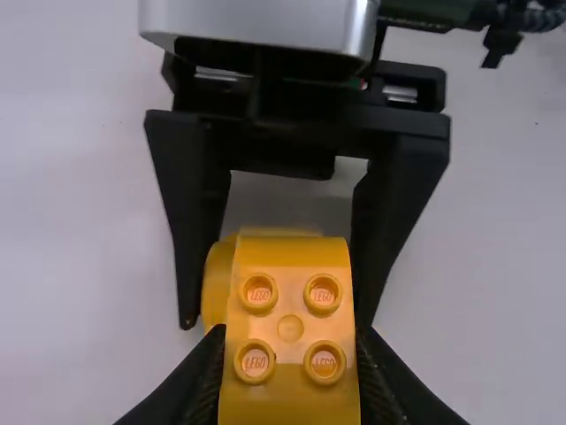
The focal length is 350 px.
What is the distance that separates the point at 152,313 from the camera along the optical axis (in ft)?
0.493

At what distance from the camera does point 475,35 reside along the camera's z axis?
11.67 inches

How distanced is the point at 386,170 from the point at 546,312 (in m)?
0.111

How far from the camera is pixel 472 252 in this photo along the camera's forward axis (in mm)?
175

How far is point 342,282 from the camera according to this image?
9.1cm

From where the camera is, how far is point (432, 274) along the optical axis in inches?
6.60

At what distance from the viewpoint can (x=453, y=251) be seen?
0.574 feet

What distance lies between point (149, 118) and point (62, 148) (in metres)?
0.124

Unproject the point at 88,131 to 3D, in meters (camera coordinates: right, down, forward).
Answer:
(-0.124, -0.052, 0.210)

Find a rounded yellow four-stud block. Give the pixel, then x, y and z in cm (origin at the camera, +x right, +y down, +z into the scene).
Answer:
(290, 329), at (0.0, 2.8, 8.5)

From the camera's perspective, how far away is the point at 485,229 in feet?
0.603

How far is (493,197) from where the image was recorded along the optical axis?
197 mm

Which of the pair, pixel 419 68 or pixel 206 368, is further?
pixel 419 68

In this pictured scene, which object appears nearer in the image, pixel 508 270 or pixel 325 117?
pixel 325 117

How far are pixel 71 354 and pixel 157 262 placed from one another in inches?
1.96

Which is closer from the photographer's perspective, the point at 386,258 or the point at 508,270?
the point at 386,258

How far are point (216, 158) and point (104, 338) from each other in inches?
3.51

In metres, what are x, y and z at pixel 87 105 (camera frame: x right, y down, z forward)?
(-0.132, -0.072, 0.223)
